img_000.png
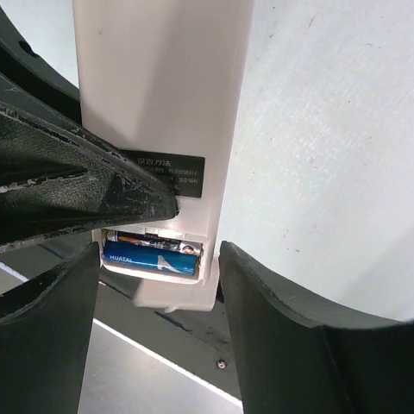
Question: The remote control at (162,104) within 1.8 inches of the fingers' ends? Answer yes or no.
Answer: no

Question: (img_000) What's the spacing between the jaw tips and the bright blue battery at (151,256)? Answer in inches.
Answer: Looks like 0.2 inches.

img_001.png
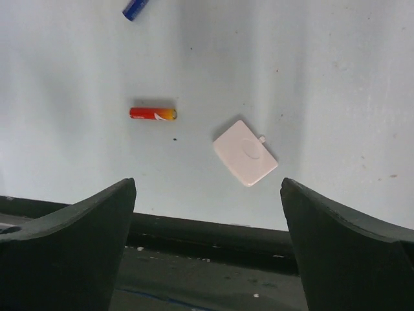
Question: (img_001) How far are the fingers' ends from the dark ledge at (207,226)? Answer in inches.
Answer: Roughly 5.0 inches.

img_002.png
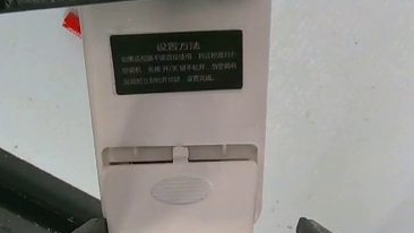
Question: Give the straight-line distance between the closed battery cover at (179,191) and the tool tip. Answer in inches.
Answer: 0.6 inches, roughly.

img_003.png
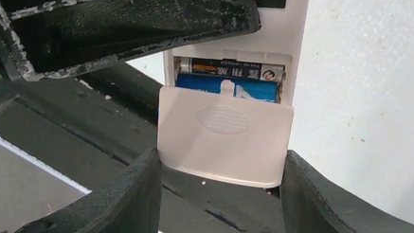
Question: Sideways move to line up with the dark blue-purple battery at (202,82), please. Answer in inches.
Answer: Just about 0.3 inches to the left.

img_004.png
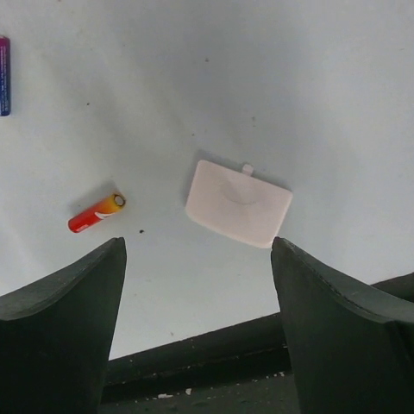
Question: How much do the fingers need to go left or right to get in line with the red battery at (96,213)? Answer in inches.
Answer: It comes to 2.4 inches to the left.

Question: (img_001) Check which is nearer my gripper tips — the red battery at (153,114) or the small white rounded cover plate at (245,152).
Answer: The small white rounded cover plate.

